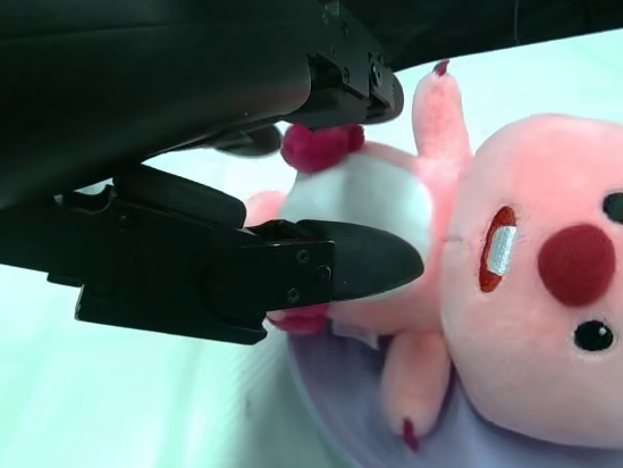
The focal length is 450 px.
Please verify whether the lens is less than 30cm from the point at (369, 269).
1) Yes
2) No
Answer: 1)
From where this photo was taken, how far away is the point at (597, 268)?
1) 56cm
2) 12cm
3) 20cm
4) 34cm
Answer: 2)
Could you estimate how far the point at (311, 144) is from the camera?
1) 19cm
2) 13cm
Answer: 1)
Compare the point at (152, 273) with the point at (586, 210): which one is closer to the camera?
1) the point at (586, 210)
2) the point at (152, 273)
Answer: 2)
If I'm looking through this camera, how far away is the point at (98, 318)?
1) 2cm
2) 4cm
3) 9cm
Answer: 3)
